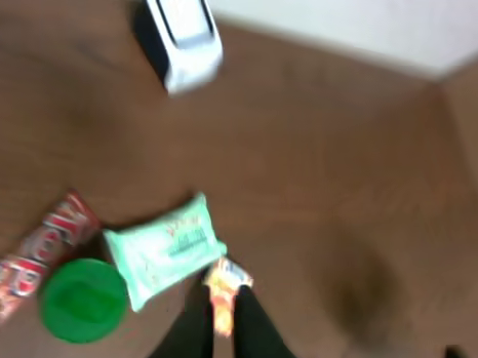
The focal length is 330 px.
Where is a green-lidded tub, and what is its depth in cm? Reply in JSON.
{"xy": [82, 301], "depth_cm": 26.3}
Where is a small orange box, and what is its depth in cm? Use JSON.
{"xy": [228, 276], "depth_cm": 39.0}
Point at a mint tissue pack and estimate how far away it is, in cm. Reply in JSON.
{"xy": [163, 251], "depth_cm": 36.2}
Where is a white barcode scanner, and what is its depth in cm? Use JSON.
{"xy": [182, 37], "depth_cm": 41.1}
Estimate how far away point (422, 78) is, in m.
0.837
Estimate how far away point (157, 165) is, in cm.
41.9
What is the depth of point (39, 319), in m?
0.317
